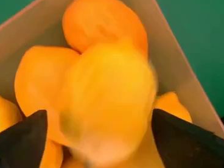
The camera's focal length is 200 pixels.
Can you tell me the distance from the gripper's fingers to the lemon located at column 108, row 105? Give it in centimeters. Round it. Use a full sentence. The lemon located at column 108, row 105 is located 1cm from the end effector's fingertips.
